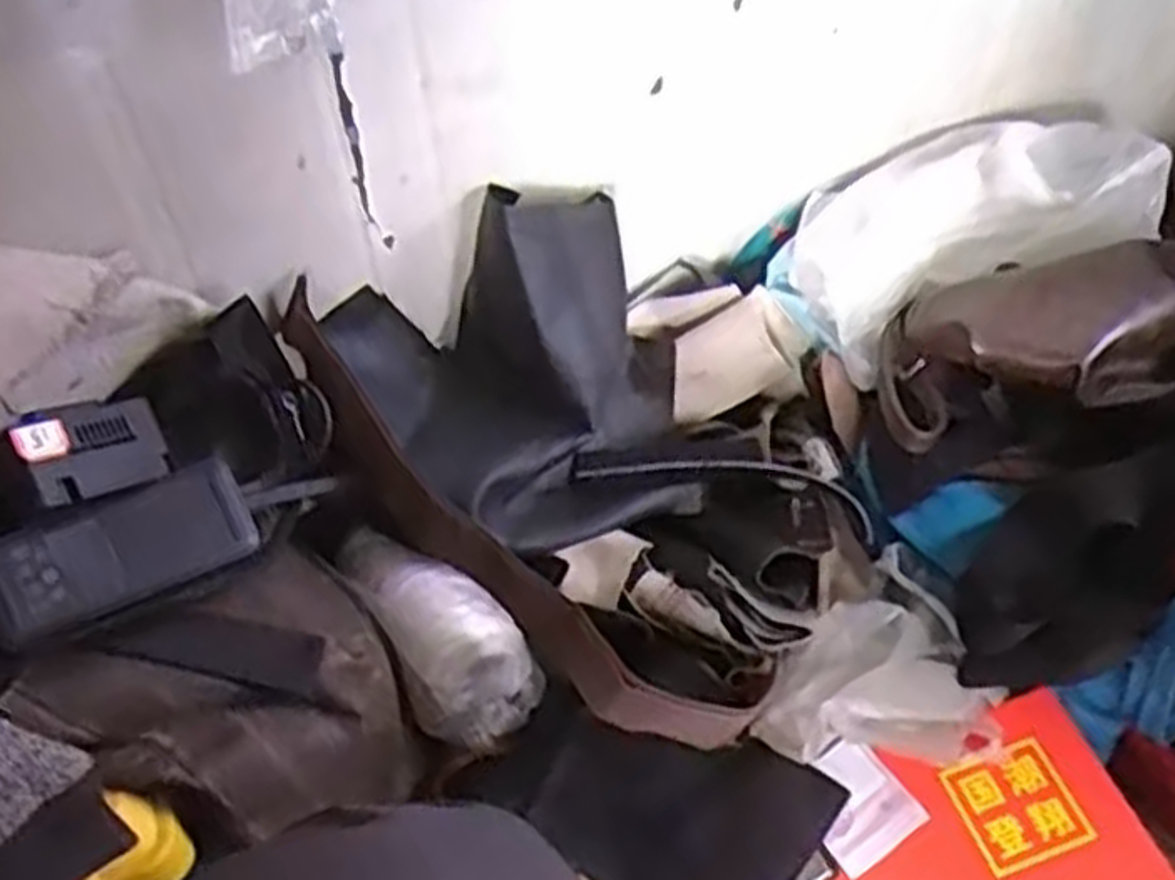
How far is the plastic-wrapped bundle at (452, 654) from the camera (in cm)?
75.4
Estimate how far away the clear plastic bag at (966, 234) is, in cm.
77.7
